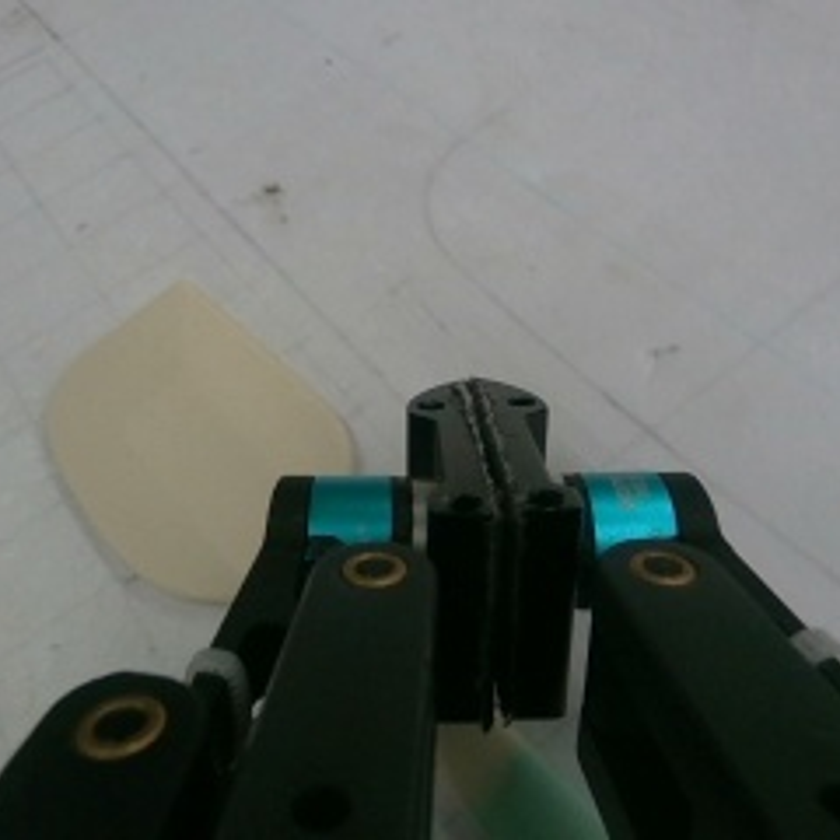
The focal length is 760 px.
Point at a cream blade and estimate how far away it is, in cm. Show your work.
Location: (194, 435)
Edges: (99, 534), (270, 354)
Size in the image = √((270 − 99)² + (534 − 354)²) = 248 px
Actual size ≈ 4.1 cm
Depth = focal length × actual size / size in the image = 760 × 4.1 / 248 = 12.6 cm
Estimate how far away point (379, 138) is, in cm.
16.1
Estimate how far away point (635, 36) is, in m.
0.17
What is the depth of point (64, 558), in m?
0.12
